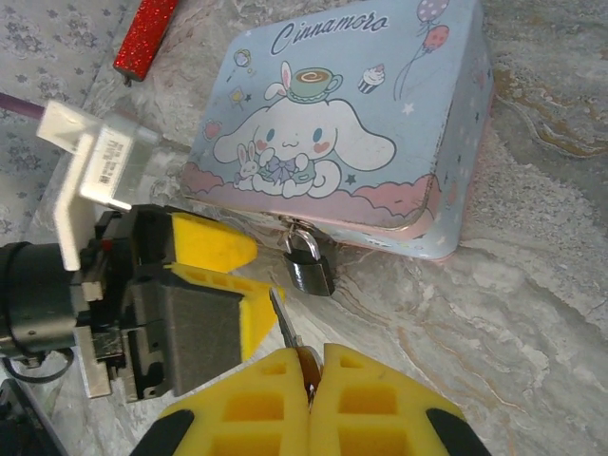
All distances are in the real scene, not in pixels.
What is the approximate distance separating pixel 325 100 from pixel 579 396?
189mm

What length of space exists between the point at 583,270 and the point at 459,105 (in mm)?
101

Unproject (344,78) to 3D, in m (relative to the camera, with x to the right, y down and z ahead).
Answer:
(0.021, -0.081, 0.200)

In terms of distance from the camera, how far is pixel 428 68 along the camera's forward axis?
0.173m

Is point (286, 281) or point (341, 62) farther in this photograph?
point (286, 281)

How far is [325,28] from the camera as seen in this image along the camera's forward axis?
0.219 meters

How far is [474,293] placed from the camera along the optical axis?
203 mm

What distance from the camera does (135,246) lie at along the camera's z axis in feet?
0.666

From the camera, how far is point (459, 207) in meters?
0.199

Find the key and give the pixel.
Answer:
(283, 326)

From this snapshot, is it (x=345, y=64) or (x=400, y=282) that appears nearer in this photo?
(x=345, y=64)

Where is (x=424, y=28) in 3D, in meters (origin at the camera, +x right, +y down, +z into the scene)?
(0.059, -0.099, 0.181)

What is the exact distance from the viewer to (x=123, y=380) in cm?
16.7

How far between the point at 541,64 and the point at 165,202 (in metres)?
0.345

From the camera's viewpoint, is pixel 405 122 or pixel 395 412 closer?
pixel 395 412

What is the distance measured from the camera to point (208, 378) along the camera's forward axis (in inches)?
6.93

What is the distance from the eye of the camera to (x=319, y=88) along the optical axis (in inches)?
8.20

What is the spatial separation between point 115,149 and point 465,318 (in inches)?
7.71

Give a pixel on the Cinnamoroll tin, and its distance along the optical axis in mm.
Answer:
[380,124], 179 mm
